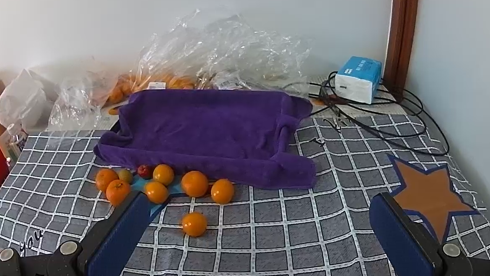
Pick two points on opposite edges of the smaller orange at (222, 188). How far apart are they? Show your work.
Physical span ≈ 3.6 cm
Opposite edges: (222, 178), (222, 204)
Apparent span = 204 - 178 = 26 px
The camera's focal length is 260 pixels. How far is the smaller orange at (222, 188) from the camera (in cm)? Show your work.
Depth = focal length * physical span / apparent span = 260 * 3.6 / 26 = 36.0 cm
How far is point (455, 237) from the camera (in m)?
0.257
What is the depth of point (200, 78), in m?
0.596
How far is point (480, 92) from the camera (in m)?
0.358
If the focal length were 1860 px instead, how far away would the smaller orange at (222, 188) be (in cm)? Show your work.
Depth = focal length * physical span / apparent span = 1860 * 3.6 / 26 = 257.5 cm
